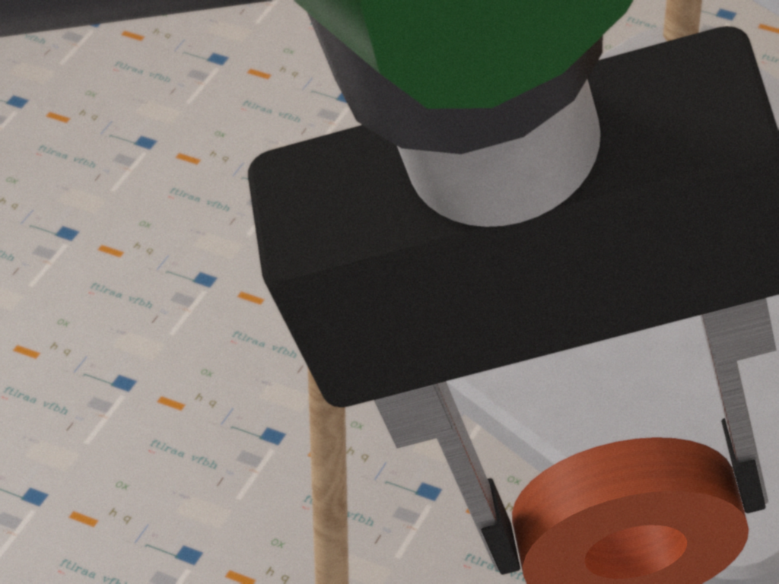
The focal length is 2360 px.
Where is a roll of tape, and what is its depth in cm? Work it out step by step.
Position in the image: (624, 495)
Edges: (512, 510), (743, 510)
Apparent size = 743 - 512 = 231 px
Actual size ~ 7.0 cm
Distance from the camera = focal length * actual size / apparent size = 2360 * 7.0 / 231 = 71.5 cm
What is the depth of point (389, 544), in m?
2.10
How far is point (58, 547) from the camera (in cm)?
209.4
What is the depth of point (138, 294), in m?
2.33
